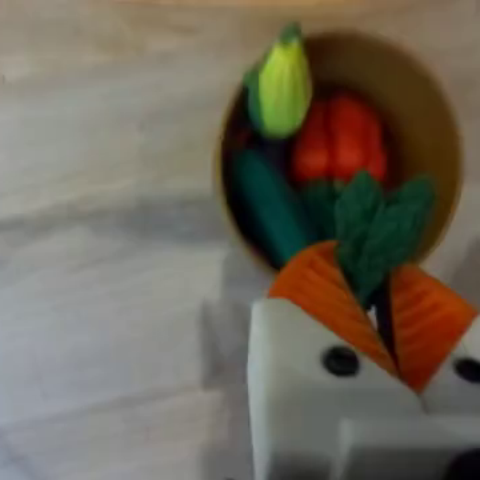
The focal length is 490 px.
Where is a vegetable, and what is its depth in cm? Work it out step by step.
Position in the image: (339, 148)
Opposite edges: (338, 93), (339, 179)
Size in pixels = √((339 - 338)² + (179 - 93)²) = 86 px
Real size ≈ 5.6 cm
Depth = focal length × real size / size in pixels = 490 × 5.6 / 86 = 31.9 cm
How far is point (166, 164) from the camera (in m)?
0.35
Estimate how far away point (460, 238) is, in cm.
36.8
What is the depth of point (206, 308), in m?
0.35
